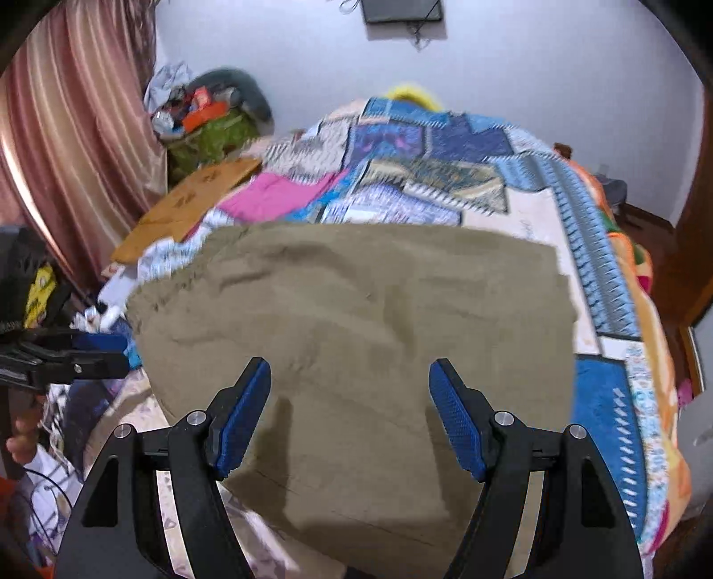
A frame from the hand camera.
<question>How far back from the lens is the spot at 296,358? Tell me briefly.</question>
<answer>From the lens, the spot at 296,358 is about 161 mm away.</answer>
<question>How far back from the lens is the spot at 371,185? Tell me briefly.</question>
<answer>From the lens, the spot at 371,185 is about 358 mm away.</answer>
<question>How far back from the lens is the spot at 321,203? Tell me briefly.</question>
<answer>From the lens, the spot at 321,203 is about 404 mm away.</answer>
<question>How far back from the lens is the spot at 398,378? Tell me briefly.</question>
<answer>From the lens, the spot at 398,378 is about 156 mm away.</answer>
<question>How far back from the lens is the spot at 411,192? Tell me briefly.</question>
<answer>From the lens, the spot at 411,192 is about 351 mm away.</answer>
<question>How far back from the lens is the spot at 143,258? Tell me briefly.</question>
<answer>From the lens, the spot at 143,258 is about 480 mm away.</answer>
